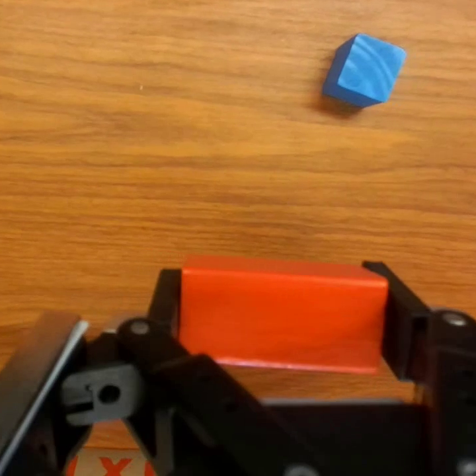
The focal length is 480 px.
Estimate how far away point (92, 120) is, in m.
0.302
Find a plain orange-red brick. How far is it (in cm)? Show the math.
Pixel: (281, 320)
Edges: (278, 368), (286, 261)
Size in the image = √((286 − 278)² + (368 − 261)²) = 107 px
Real size ≈ 3.3 cm
Distance = focal length × real size / size in the image = 480 × 3.3 / 107 = 14.8 cm
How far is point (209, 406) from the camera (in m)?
0.085
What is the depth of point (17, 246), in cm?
31.3
